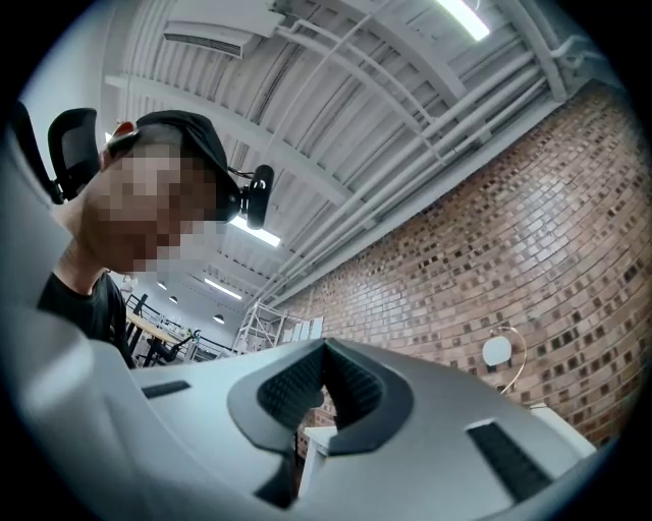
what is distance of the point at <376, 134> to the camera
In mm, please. 1358 mm.
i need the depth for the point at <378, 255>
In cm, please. 159.7 cm.
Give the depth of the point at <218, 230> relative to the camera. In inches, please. 114.7 in.
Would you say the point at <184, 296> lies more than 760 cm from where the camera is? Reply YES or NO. NO.
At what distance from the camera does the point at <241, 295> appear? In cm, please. 440.1 cm.
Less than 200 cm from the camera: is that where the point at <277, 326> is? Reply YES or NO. NO.
